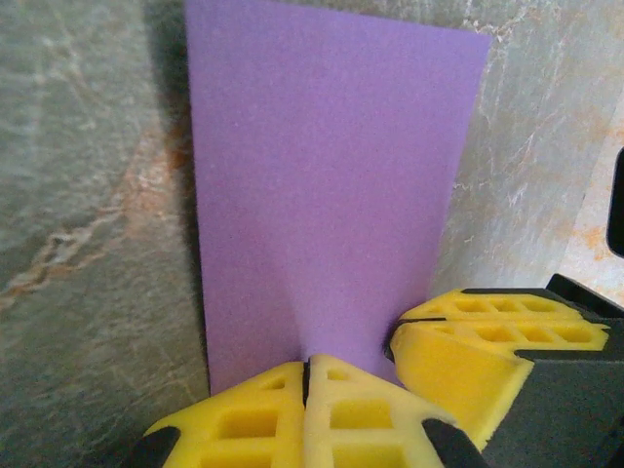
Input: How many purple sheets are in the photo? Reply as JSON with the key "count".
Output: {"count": 1}
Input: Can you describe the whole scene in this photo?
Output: A flat, plain sheet with straight edges lies on or just above a grey-green stone-like surface with pale and rusty veins. Yellow gripper fingers with hollow, ribbed openings and black parts reach in from the bottom and lower right.
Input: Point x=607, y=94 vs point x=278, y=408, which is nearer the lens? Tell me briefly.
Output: Point x=278, y=408 is the nearer one.
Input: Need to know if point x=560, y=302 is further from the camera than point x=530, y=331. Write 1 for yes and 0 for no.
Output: 1
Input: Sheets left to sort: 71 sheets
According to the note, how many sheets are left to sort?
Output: 71 sheets
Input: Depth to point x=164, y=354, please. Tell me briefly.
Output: 61mm or so.
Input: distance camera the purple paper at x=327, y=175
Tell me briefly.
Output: Roughly 78mm from the viewpoint.
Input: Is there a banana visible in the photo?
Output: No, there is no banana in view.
